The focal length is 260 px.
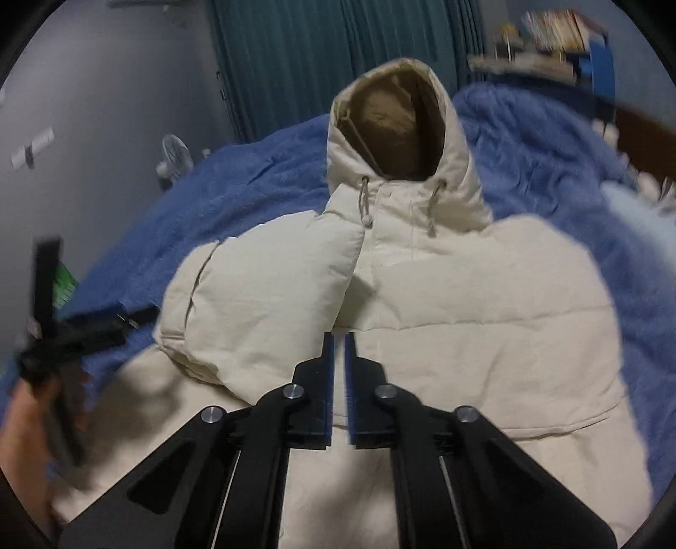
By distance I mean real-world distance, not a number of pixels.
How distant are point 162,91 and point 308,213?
201.7 centimetres

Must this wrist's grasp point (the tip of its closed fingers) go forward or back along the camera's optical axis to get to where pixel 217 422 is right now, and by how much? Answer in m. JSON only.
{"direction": "back", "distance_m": 0.067}

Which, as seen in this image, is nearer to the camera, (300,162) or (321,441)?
(321,441)

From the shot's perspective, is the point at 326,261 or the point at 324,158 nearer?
the point at 326,261

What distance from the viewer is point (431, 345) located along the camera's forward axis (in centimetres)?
19.5

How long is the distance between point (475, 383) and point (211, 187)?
800mm

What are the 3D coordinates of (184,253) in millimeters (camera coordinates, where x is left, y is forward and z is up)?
(294, 433, 45)

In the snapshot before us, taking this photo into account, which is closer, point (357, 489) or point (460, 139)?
point (357, 489)

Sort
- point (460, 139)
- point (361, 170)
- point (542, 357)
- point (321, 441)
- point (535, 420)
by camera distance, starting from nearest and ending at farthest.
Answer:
1. point (321, 441)
2. point (535, 420)
3. point (542, 357)
4. point (460, 139)
5. point (361, 170)

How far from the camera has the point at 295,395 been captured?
7.8cm

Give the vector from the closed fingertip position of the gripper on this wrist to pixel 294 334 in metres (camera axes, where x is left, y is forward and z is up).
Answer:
(0.030, 0.040, -0.002)

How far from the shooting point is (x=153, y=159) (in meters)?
1.356

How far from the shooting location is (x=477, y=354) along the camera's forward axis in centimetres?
17.9

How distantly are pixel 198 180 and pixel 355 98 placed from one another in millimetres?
622

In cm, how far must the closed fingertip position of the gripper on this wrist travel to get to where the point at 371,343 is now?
8.8

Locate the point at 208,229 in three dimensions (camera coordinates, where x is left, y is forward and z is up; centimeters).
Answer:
(25.9, 46.8, 9.4)

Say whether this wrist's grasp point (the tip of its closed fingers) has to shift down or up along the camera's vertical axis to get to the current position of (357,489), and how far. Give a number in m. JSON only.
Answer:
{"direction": "down", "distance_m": 0.106}

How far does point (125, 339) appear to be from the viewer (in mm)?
149

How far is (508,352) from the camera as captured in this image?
0.174 meters

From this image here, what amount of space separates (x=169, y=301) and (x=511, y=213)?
479 millimetres

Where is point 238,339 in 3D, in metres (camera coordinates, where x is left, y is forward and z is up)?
(0.072, 0.175, -0.045)

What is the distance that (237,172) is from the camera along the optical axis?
71.1 cm

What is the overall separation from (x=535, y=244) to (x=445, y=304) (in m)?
0.177

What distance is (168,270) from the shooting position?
40.7cm

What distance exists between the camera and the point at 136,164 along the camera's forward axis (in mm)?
1214

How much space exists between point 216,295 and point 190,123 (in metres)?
2.281

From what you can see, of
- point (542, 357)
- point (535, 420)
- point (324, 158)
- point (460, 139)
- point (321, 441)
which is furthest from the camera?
point (324, 158)
